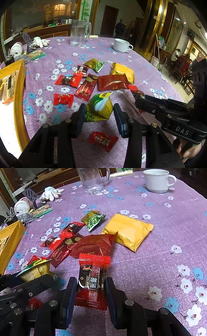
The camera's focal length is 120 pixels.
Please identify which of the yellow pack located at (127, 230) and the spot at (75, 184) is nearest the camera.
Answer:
The yellow pack located at (127, 230).
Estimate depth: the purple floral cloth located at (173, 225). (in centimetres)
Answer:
Approximately 20.1 centimetres.
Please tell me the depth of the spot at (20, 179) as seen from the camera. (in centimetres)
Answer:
Approximately 110.8 centimetres.
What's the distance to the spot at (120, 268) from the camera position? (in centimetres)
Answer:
Approximately 17.0 centimetres.
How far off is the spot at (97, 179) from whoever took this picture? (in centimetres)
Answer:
Approximately 37.9 centimetres.
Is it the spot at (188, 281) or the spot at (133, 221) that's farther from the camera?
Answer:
The spot at (133, 221).
